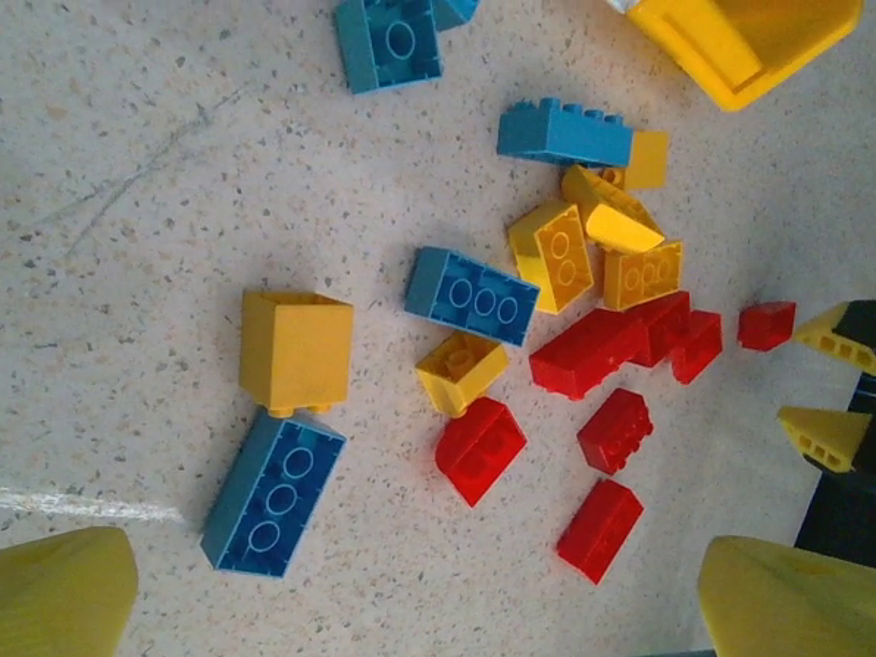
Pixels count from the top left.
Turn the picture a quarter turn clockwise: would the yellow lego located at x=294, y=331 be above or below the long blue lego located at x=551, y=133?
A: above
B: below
A: above
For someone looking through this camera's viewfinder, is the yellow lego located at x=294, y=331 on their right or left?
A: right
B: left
B: left
